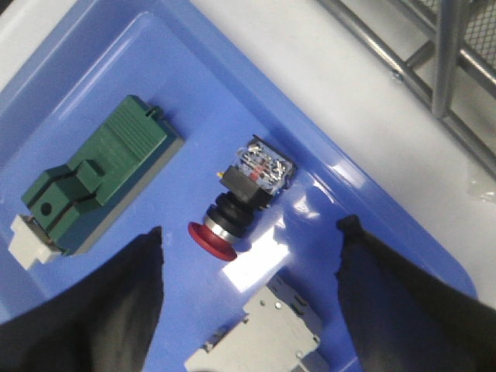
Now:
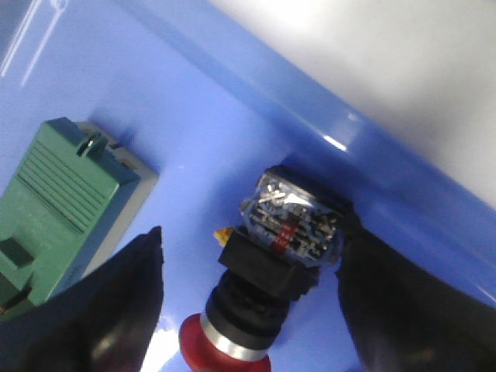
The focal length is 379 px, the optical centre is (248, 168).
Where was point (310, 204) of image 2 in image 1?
[273, 155]
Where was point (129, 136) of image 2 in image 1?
[171, 115]
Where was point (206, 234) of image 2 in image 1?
[209, 179]
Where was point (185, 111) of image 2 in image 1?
[208, 104]
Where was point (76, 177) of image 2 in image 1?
[142, 127]
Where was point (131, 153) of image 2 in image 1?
[171, 124]
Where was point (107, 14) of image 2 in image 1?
[170, 43]
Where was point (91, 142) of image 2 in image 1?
[153, 110]
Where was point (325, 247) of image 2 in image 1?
[277, 179]
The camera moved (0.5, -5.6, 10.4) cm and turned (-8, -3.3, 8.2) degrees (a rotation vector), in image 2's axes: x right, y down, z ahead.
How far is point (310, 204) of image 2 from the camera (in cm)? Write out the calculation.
Match in image 1: (273, 155)
Lens distortion: small
Corrected for the turn = (273, 155) rotated by (8, 3.3, -8.2) degrees = (290, 96)
Shift in y = 96 - 204 = -108 px
Pixels from centre = 96 - 168 = -72 px
Depth = (focal length · move down - pixels from centre · move ahead) / shift = (379 · (-5.6) - (-72) · 10.4) / (-108) = (-2122.4 - (-748.8)) / (-108) = -1373.6 / (-108) = 12.7 cm
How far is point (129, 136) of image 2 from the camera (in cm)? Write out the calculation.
Match in image 1: (171, 115)
Lens distortion: small
Corrected for the turn = (171, 115) rotated by (8, 3.3, -8.2) degrees = (181, 71)
Shift in y = 71 - 136 = -65 px
Pixels from centre = 71 - 168 = -97 px
Depth = (focal length · move down - pixels from centre · move ahead) / shift = (379 · (-5.6) - (-97) · 10.4) / (-65) = (-2122.4 - (-1008.8)) / (-65) = -1113.6 / (-65) = 17.1 cm
